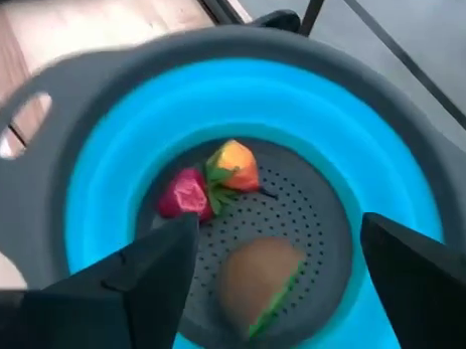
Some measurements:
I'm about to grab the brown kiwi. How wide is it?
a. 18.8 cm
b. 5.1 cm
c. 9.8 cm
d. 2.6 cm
b. 5.1 cm
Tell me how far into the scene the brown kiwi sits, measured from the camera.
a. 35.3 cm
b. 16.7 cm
b. 16.7 cm
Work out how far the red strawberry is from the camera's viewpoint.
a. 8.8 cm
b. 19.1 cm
b. 19.1 cm
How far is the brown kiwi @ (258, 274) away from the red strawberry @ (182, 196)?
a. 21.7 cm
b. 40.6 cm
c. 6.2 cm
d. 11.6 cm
c. 6.2 cm
